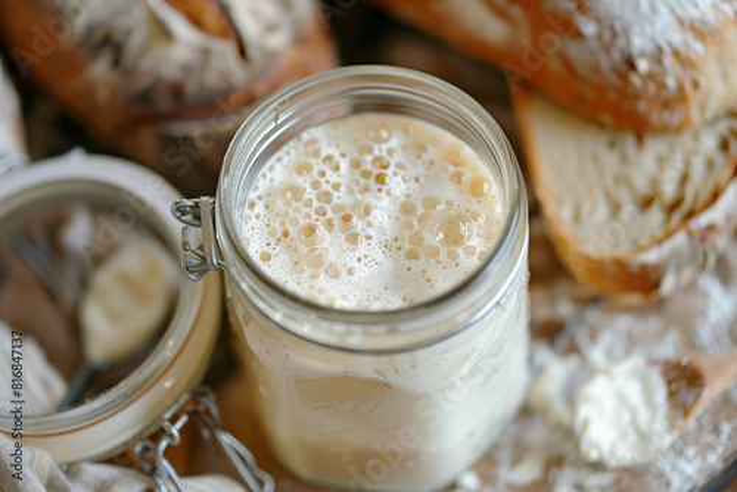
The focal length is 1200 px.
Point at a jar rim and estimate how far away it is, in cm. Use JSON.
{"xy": [344, 86], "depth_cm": 39.4}
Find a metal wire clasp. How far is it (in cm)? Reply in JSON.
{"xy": [207, 236], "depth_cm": 37.9}
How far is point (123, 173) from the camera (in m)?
0.44
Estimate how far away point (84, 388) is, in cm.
48.1
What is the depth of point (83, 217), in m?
0.52
